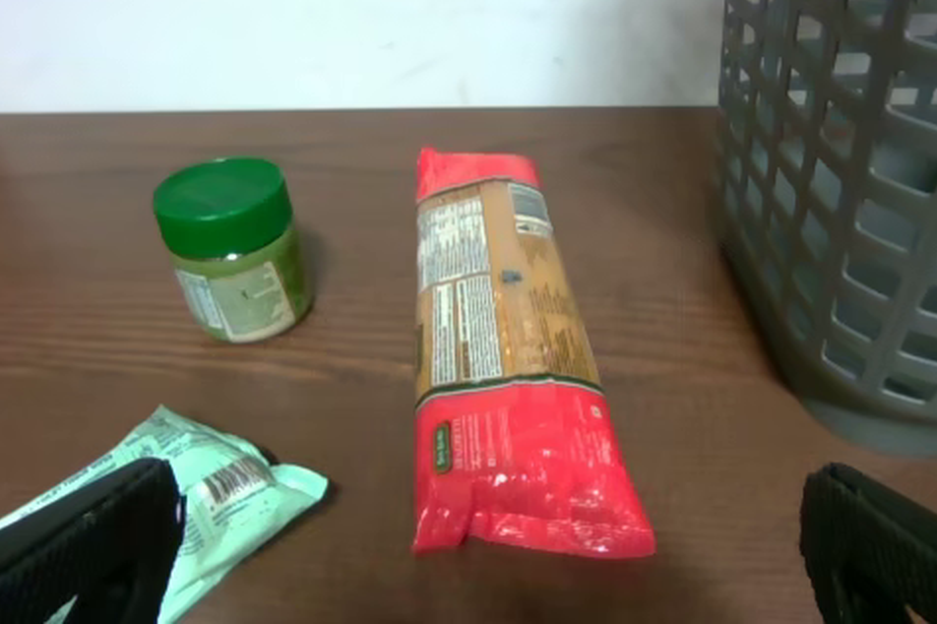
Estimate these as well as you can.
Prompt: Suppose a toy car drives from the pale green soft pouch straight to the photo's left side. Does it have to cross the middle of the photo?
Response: No

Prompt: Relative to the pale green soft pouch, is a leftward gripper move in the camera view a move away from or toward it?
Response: Toward

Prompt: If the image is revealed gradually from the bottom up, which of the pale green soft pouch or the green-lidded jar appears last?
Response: The green-lidded jar

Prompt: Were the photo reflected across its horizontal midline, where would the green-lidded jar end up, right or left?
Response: Left

